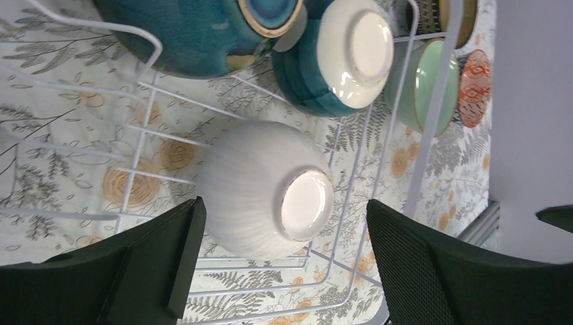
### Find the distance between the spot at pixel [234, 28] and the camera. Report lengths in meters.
0.141 meters

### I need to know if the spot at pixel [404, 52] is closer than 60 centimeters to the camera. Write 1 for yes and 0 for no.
1

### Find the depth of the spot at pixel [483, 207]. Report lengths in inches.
27.6 inches

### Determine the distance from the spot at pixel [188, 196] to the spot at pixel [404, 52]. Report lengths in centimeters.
34.9 centimeters

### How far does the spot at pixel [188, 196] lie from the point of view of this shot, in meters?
0.249 meters

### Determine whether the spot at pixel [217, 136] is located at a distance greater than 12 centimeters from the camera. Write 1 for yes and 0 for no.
1

